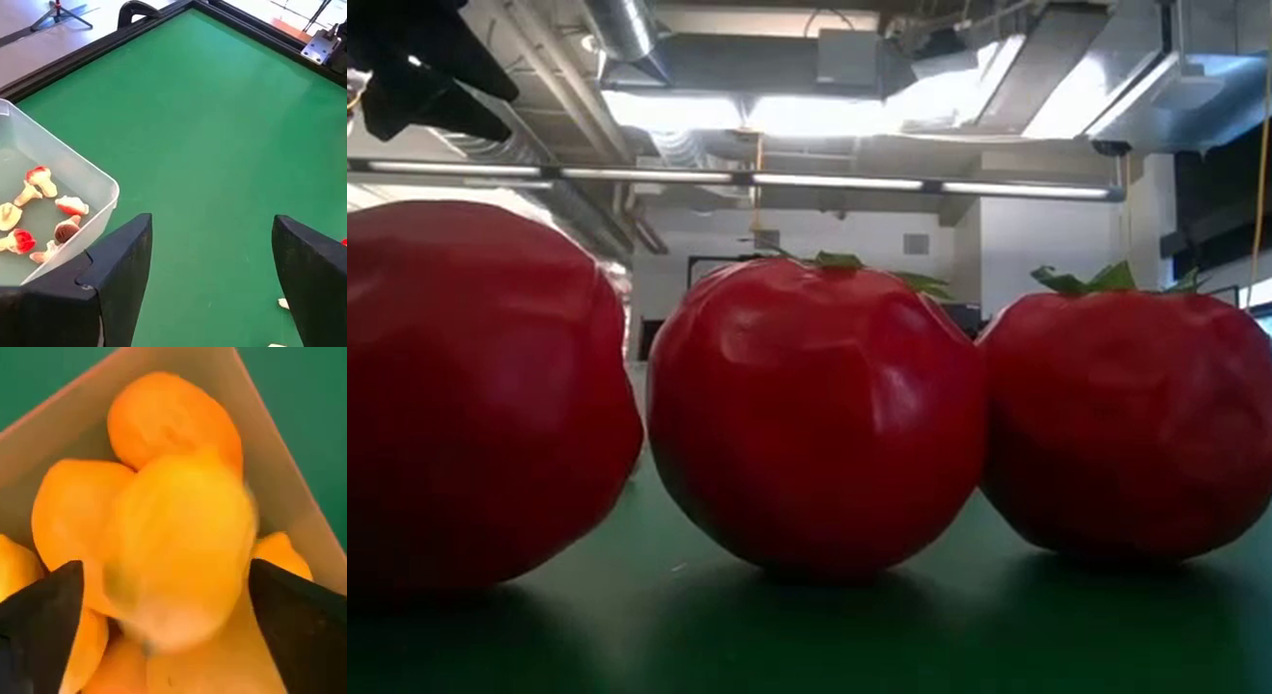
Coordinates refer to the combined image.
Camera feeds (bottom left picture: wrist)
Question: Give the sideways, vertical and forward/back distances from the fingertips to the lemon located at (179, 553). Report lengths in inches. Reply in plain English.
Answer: Approximately 0.2 inches to the right, 0.2 inches up and 0.3 inches forward.

